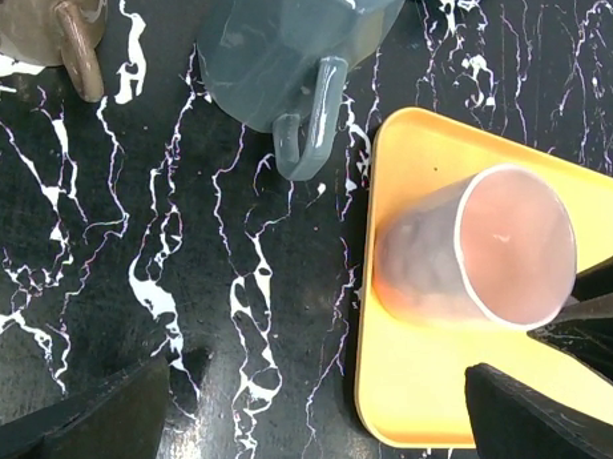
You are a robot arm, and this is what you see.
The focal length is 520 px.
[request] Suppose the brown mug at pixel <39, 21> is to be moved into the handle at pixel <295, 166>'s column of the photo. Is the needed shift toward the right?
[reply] yes
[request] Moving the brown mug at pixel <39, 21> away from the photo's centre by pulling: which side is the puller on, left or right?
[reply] left
